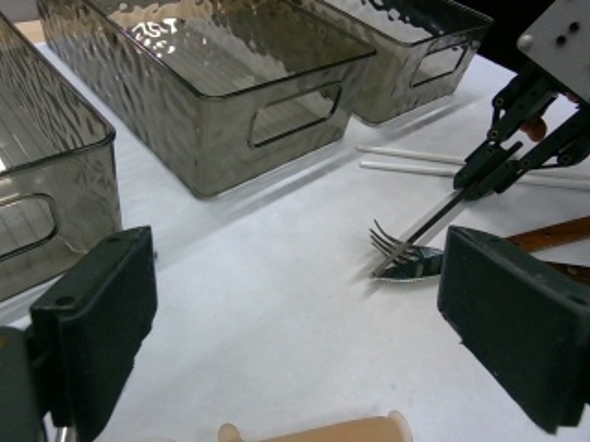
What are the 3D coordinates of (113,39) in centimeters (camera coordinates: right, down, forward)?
(-11.9, -11.9, 25.4)

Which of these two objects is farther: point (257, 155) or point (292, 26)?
point (292, 26)

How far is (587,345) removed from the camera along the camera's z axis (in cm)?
6.6

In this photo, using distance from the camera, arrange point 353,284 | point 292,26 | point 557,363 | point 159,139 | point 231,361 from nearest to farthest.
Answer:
point 557,363 < point 231,361 < point 353,284 < point 159,139 < point 292,26

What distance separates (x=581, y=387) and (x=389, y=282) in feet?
0.584

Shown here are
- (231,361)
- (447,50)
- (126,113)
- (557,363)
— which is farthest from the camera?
(447,50)

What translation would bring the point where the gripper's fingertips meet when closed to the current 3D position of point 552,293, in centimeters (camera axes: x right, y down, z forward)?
(4.2, 0.5, -4.4)

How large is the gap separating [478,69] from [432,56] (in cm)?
19.5

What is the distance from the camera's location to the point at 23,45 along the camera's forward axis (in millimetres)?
216

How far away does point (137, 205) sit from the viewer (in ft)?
0.808

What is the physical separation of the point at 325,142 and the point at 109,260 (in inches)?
10.40

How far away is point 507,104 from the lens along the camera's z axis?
0.287 metres

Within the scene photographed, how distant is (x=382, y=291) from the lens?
0.240m

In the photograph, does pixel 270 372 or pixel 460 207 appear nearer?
pixel 270 372

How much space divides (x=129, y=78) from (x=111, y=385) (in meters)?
0.240

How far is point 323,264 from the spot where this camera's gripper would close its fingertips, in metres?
0.134

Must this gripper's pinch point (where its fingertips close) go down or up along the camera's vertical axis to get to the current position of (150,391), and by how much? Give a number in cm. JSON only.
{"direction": "down", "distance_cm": 6.9}

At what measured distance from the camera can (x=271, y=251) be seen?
0.800ft

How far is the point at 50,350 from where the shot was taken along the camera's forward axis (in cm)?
6.1

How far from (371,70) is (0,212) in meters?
0.291

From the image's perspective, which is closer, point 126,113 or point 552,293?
point 552,293

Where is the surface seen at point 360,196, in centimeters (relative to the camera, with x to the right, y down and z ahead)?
(4.7, -1.8, 29.7)

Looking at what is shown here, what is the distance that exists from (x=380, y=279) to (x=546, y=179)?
216mm

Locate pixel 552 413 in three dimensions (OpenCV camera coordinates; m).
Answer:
(0.044, 0.033, 0.071)

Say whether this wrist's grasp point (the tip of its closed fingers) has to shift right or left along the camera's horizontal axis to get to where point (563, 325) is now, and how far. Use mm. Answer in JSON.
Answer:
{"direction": "right", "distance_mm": 42}

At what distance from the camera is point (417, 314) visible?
234 millimetres

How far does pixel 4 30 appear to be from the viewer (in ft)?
0.764
